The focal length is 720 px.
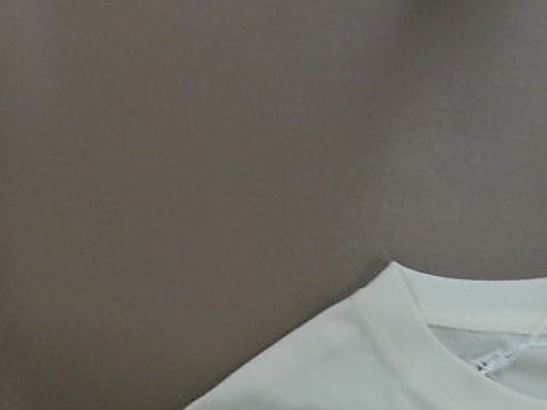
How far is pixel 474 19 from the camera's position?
0.437 m

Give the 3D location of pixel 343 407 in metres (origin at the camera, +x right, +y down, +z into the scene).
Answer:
(0.032, 0.093, 0.332)

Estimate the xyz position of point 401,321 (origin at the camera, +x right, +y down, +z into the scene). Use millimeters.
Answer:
(61, 57, 354)

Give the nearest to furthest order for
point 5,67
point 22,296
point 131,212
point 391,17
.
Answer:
point 22,296 → point 131,212 → point 5,67 → point 391,17

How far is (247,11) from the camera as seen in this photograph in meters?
0.422

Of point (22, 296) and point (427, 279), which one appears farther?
point (427, 279)

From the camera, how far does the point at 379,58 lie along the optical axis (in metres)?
0.419

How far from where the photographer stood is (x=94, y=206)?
1.191 feet

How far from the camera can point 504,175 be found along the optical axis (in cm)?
39.7

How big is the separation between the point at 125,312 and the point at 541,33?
0.933 ft

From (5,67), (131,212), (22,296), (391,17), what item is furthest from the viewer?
(391,17)

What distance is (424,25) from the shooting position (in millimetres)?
432

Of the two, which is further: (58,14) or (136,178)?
(58,14)

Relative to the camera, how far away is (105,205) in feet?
1.194

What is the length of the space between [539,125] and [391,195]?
95 millimetres

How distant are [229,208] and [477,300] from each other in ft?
0.428

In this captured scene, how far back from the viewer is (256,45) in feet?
1.357

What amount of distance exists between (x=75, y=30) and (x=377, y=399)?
25.5 centimetres

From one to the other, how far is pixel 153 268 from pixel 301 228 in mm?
78

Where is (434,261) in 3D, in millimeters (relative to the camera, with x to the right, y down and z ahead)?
(80, 28, 372)

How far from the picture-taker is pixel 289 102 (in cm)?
40.1

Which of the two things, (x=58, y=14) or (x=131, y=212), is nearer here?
(x=131, y=212)

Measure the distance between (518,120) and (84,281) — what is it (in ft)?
0.810
